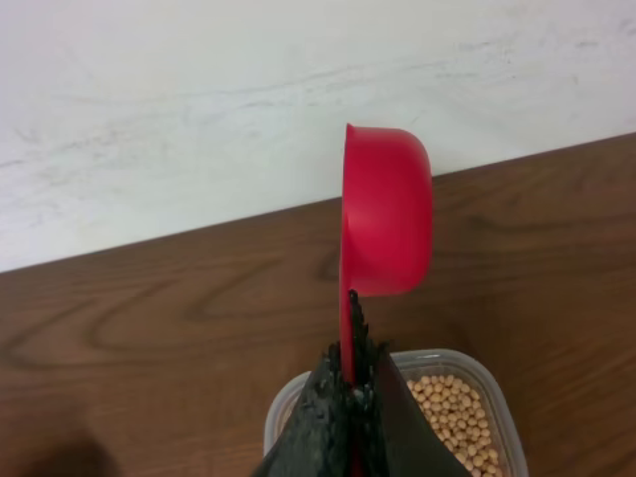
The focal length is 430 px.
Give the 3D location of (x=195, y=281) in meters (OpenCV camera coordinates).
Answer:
(-0.128, 0.045, 0.461)

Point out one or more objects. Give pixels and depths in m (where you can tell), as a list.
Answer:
- red scoop [386,211]
- soybeans [455,406]: 0.293 m
- clear plastic tub [486,375]
- brown wooden table [612,239]: 0.399 m
- white wall [188,107]: 0.381 m

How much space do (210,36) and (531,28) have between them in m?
0.272

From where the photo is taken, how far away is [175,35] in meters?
0.331

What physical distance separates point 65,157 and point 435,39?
347 mm

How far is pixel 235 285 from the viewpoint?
44.8 cm

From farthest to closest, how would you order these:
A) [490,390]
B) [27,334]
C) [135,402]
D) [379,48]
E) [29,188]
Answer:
[27,334], [29,188], [135,402], [379,48], [490,390]

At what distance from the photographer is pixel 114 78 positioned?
352 mm

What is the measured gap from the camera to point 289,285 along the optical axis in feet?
1.431

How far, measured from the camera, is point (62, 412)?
1.316 ft

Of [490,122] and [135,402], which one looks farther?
[490,122]

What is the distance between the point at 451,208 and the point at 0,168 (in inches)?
17.17

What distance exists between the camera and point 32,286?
49.7 cm

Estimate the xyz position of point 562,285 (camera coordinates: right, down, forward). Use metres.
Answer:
(0.226, 0.043, 0.382)

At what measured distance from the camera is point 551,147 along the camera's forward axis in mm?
477

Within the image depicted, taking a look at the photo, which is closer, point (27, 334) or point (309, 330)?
point (309, 330)

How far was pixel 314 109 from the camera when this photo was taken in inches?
15.69

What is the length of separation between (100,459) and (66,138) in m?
0.277
